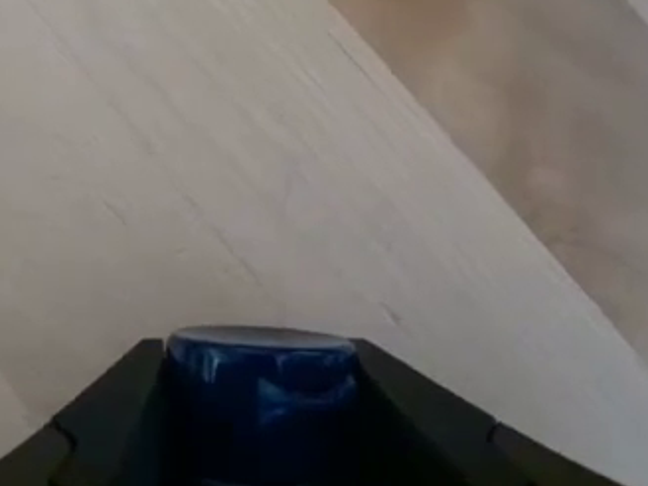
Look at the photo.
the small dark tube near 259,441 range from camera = 8.3 centimeters
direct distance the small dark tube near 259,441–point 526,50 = 9.5 centimeters
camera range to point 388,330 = 12.1 centimeters
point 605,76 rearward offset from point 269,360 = 5.4 centimeters
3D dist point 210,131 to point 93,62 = 2.6 centimeters
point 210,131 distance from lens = 12.0 centimeters
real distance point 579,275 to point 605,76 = 4.0 centimeters
